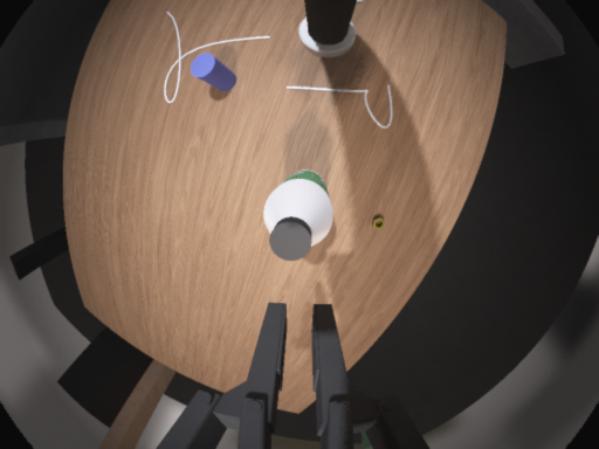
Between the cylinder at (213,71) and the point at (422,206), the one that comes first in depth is the cylinder at (213,71).
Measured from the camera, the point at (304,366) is 49.7 cm away.
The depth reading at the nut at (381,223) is 34.6 cm.
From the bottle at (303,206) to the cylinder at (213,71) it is 22.8 cm.
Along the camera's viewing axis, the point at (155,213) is 38.5 cm out.
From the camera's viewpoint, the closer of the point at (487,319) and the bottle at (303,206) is the bottle at (303,206).
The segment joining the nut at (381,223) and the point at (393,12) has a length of 39.6 cm.
